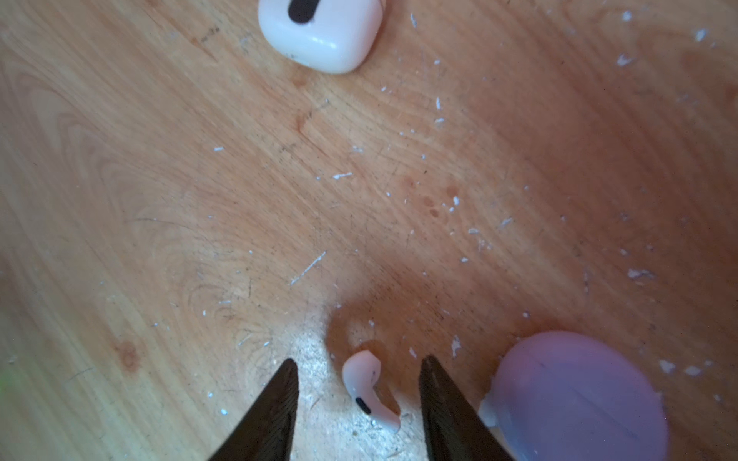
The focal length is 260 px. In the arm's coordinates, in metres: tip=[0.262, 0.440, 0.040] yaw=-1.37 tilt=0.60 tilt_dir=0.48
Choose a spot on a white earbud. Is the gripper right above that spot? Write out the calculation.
White earbud: pixel (365, 389)
Going straight down, the gripper lands at: (365, 350)
Gap right in the picture ~ 0.001 m
Gap up in the picture ~ -0.014 m
Picture right, in the arm's axes = (cos(yaw), sin(yaw)) = (cos(-1.37), sin(-1.37)) = (0.199, -0.980)
Picture up, in the arm's axes = (-sin(yaw), cos(yaw)) = (0.980, 0.199)
Move = gap right * picture right + gap up * picture up = 0.001 * (0.199, -0.980) + (-0.014) * (0.980, 0.199) = (-0.014, -0.004) m
Goal = tip + move = (0.262, 0.440) + (-0.014, -0.004) = (0.248, 0.436) m
Distance to move = sqrt((-0.014)**2 + (-0.004)**2) = 0.015 m
Lined up (within 0.02 m)? 0.015 < 0.02, so yes
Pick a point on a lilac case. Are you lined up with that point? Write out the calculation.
Lilac case: pixel (575, 395)
Going straight down, the gripper lands at: (365, 350)
Gap right in the picture ~ 0.072 m
Gap up in the picture ~ -0.003 m
Picture right, in the arm's axes = (cos(yaw), sin(yaw)) = (cos(-1.37), sin(-1.37)) = (0.199, -0.980)
Picture up, in the arm's axes = (-sin(yaw), cos(yaw)) = (0.980, 0.199)
Move = gap right * picture right + gap up * picture up = 0.072 * (0.199, -0.980) + (-0.003) * (0.980, 0.199) = (0.011, -0.071) m
Goal = tip + move = (0.262, 0.440) + (0.011, -0.071) = (0.273, 0.369) m
Distance to move = sqrt(0.011**2 + (-0.071)**2) = 0.072 m
Lined up (within 0.02 m)? 0.072 >= 0.02, so no
